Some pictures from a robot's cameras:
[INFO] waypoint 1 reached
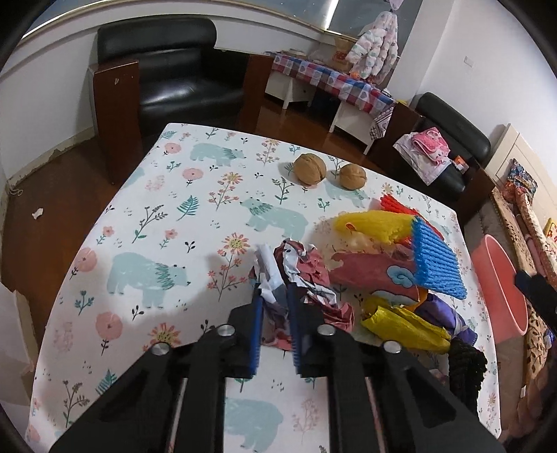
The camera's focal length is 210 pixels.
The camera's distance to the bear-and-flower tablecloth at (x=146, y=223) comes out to 159 mm.
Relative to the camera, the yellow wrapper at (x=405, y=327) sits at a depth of 131 mm.
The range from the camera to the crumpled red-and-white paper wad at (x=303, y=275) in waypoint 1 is 133 mm.
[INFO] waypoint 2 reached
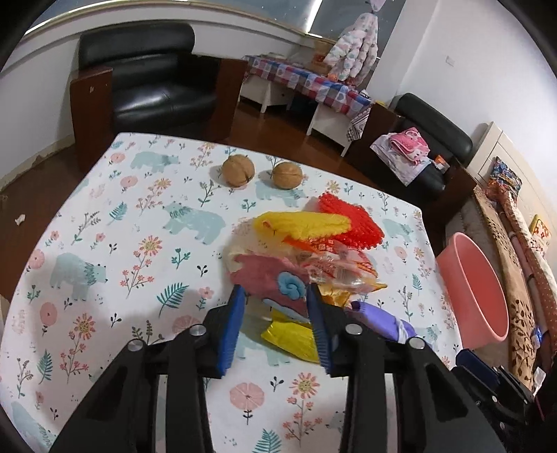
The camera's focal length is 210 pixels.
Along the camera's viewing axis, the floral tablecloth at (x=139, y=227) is 170 mm out.
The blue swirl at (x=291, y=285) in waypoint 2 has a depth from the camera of 138 mm.
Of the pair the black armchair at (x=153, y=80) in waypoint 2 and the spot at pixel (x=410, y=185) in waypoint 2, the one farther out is the spot at pixel (x=410, y=185) in waypoint 2.
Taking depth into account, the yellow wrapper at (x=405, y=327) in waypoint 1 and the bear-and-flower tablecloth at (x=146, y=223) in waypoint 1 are 226 mm apart.
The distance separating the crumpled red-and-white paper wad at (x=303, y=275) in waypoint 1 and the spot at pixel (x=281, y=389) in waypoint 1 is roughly 77 mm.
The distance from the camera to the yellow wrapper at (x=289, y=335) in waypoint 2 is 130 mm.
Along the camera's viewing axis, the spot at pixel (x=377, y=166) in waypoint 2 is 1367 mm out.
